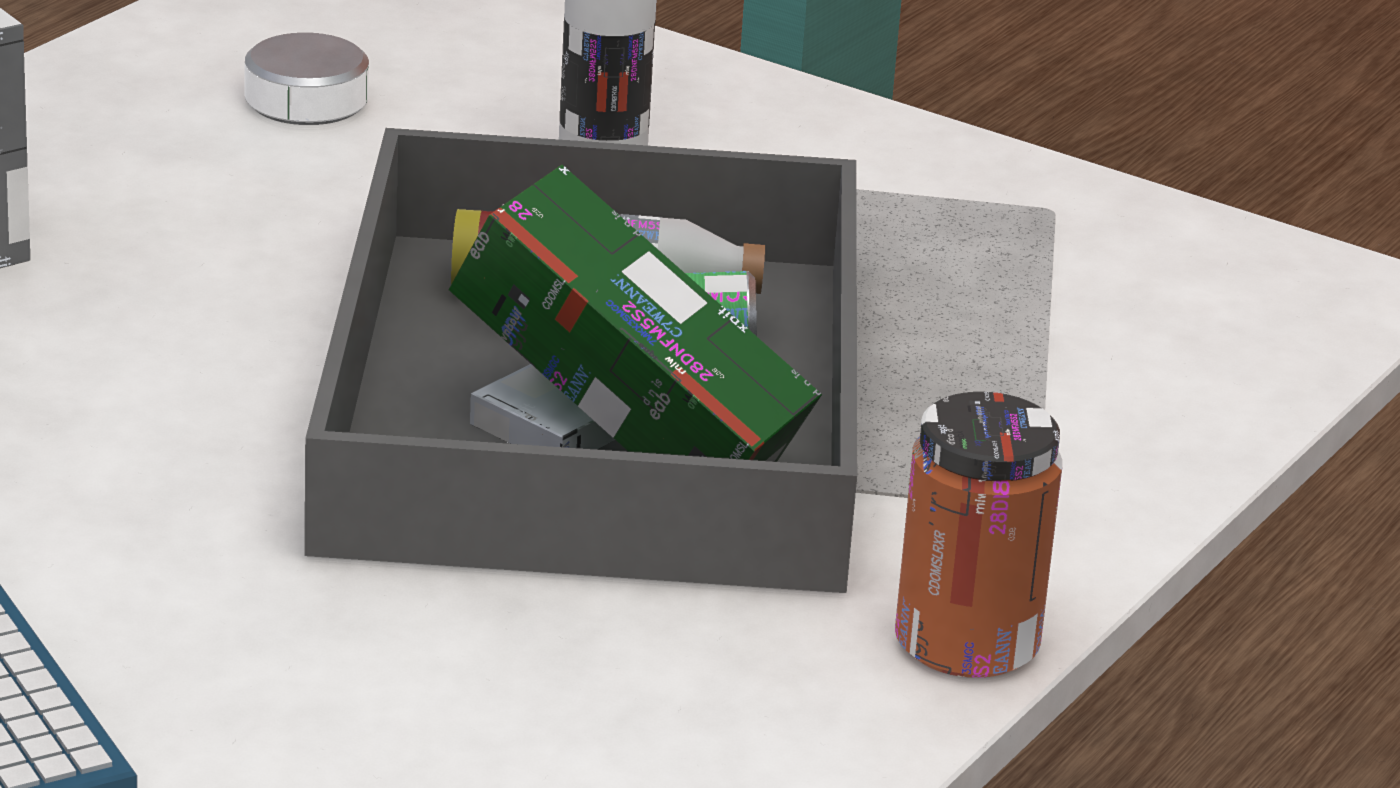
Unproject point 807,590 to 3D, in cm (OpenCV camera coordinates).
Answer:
(5.9, 10.8, 207.0)

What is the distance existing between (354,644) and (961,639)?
1.060 feet

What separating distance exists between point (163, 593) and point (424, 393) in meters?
0.26

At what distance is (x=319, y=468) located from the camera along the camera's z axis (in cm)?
204.3

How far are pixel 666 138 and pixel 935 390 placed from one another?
0.38 meters

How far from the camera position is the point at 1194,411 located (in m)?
2.28

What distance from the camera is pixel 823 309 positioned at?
235.7cm

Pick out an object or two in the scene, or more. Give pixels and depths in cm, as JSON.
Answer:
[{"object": "jar", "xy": [979, 534], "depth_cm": 195.6}, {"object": "box", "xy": [627, 330], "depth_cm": 209.3}]

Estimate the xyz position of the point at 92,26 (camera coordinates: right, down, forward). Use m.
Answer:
(-0.435, -0.263, 2.684)

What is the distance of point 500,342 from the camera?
2294 mm

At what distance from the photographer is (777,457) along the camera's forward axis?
2.16 metres

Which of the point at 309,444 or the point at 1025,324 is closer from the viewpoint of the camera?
the point at 309,444

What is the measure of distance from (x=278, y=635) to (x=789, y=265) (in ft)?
1.76

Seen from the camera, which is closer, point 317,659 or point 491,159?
point 317,659

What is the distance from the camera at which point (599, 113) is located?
2.46 m

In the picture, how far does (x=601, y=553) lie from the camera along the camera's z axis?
6.767 feet

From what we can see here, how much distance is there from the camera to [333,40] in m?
2.60

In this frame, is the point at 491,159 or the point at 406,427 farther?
the point at 491,159
